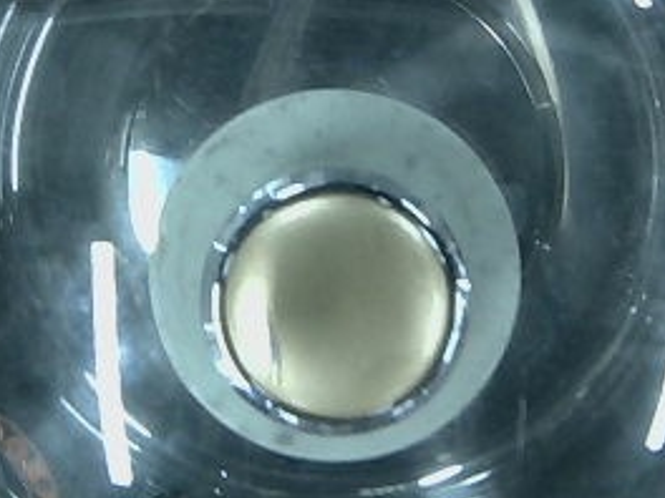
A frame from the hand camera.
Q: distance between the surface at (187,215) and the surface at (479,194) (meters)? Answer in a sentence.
The straight-line distance between the surface at (187,215) and the surface at (479,194) is 0.054 meters.
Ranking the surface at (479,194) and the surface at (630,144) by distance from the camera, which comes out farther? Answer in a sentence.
Between the surface at (479,194) and the surface at (630,144), the one lying at greater depth is the surface at (630,144).
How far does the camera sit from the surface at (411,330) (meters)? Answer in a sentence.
The surface at (411,330) appears at a camera distance of 0.197 meters.
